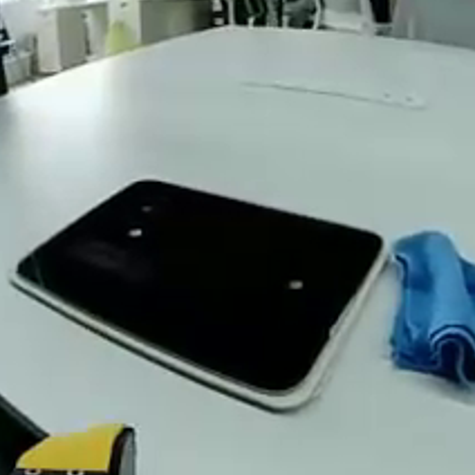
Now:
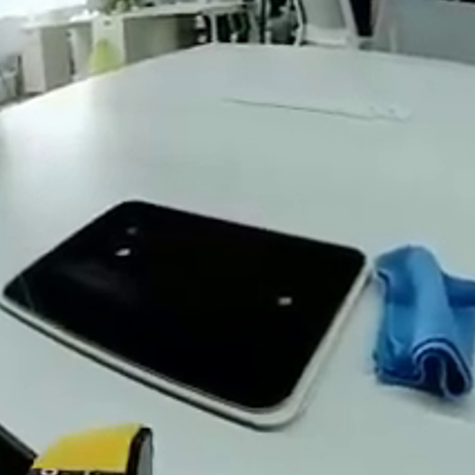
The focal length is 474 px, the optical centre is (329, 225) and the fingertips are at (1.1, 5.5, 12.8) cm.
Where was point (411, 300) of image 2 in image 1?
[428, 285]
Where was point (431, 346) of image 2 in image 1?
[449, 331]
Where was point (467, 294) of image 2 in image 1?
out of view
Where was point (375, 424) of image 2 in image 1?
[390, 410]
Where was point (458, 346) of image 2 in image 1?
out of view
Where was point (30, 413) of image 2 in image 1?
[39, 392]
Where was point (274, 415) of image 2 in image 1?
[288, 398]
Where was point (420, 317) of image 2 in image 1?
[437, 302]
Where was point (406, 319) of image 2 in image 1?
[424, 304]
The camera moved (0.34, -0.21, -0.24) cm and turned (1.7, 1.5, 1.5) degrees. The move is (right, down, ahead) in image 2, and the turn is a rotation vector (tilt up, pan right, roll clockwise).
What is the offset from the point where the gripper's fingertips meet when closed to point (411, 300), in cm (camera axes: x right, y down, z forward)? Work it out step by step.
Same point in image 1: (428, 285)
Lens distortion: small
With the camera's turn undone = (428, 285) rotated by (-1.7, -1.5, -1.5) degrees = (417, 297)
Parallax in x = 417 - 411 = 6 px, too small to triangulate
Estimated depth ~ 25.9 cm
Right of the camera = (x - centre x) * depth / focal length = (411 - 329) * 25.9 / 474 = 4.5 cm
Down from the camera = (y - centre y) * depth / focal length = (300 - 225) * 25.9 / 474 = 4.1 cm
From the fingertips = (right, down, depth) - fingertips = (4.5, 4.1, 25.9) - (1.1, 5.5, 12.8) = (3.4, -1.4, 13.1) cm
If I closed now, would that point be between the fingertips? no
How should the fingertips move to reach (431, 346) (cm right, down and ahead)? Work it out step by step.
Same point in image 1: (449, 331)
Lens distortion: small
With the camera's turn undone = (449, 331) rotated by (-1.7, -1.5, -1.5) degrees = (440, 342)
Parallax in x = 440 - 431 = 9 px, too small to triangulate
Estimated depth ~ 21.7 cm
Right of the camera ~ 4.8 cm
Down from the camera ~ 5.8 cm
From the fingertips = (right, down, depth) - fingertips = (4.8, 5.8, 21.7) - (1.1, 5.5, 12.8) = (3.7, 0.3, 8.9) cm
If I closed now, would that point be between the fingertips? no
